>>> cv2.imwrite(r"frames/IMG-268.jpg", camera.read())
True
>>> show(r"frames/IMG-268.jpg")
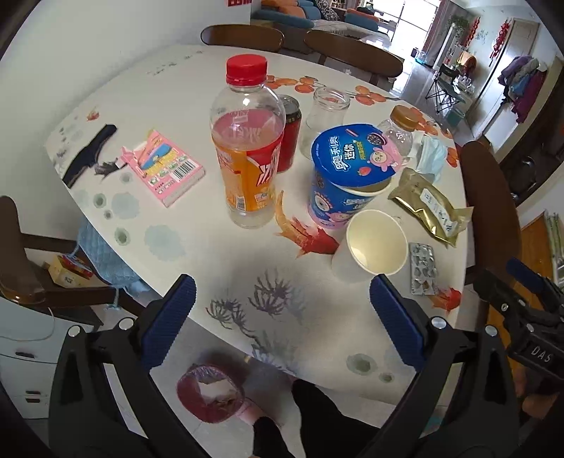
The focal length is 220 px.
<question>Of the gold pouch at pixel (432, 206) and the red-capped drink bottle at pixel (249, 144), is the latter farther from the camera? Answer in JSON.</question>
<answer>{"value": false}</answer>
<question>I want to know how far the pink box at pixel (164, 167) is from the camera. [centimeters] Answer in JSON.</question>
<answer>{"value_cm": 30.2}</answer>
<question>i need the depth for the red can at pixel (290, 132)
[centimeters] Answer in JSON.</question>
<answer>{"value_cm": 27.1}</answer>
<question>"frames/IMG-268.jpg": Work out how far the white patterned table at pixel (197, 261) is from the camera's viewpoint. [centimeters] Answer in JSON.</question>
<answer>{"value_cm": 26.3}</answer>
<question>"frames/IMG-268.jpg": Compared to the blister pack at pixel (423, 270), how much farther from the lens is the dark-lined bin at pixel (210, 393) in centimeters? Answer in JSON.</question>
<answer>{"value_cm": 35.6}</answer>
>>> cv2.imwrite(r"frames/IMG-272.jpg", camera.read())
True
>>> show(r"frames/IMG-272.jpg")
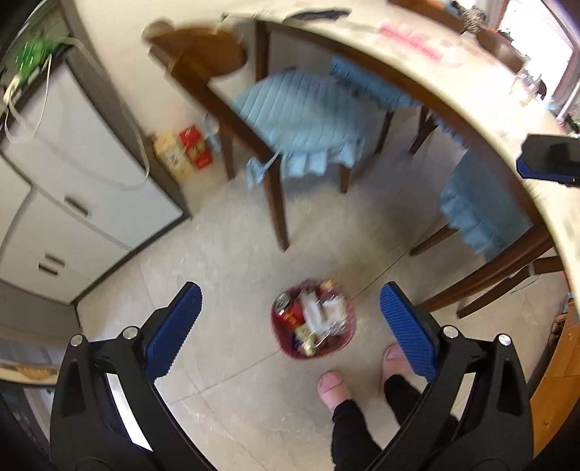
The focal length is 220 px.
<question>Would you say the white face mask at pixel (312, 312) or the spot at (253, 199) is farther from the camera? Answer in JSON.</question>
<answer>{"value": "spot at (253, 199)"}</answer>
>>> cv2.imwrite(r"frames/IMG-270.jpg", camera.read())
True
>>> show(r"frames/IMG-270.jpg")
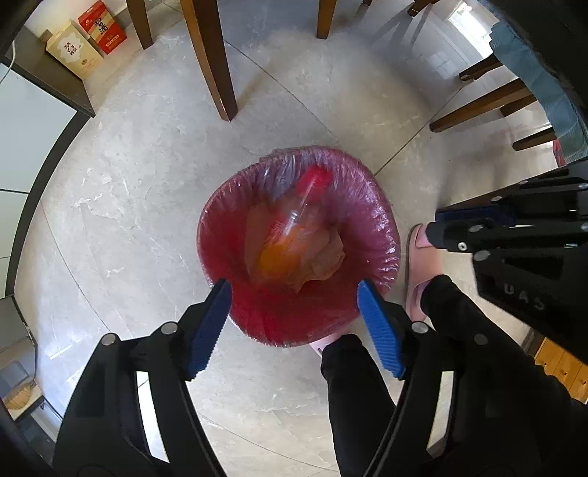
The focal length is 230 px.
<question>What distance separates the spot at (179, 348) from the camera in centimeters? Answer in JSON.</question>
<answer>{"value_cm": 6.6}</answer>
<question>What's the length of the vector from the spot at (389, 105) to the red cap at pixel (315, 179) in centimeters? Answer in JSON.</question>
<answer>{"value_cm": 41.7}</answer>
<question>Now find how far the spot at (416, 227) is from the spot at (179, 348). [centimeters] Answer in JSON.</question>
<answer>{"value_cm": 55.6}</answer>
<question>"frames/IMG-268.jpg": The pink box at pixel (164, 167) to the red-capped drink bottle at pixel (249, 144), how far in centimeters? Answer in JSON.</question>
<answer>{"value_cm": 21.5}</answer>
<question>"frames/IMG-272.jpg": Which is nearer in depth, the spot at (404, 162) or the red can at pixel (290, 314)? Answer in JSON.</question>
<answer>{"value": "red can at pixel (290, 314)"}</answer>
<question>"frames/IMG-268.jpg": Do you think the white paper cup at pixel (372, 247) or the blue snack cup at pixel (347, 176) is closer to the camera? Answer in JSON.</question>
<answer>{"value": "blue snack cup"}</answer>
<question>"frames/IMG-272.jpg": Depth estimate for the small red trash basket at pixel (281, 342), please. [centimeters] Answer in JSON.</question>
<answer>{"value_cm": 55.4}</answer>
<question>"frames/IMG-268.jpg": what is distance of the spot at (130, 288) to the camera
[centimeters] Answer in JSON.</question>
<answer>{"value_cm": 52.8}</answer>
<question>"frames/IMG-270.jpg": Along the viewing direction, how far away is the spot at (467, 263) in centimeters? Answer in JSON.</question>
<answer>{"value_cm": 54.2}</answer>
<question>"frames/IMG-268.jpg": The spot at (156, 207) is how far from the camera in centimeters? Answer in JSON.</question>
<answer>{"value_cm": 29.3}</answer>
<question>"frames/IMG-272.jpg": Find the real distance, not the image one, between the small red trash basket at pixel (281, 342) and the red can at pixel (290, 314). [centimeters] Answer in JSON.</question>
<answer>{"value_cm": 9.1}</answer>
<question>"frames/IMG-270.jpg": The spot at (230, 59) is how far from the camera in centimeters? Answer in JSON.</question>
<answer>{"value_cm": 44.9}</answer>
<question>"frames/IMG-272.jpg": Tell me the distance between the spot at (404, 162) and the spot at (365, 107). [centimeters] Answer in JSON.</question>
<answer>{"value_cm": 56.1}</answer>
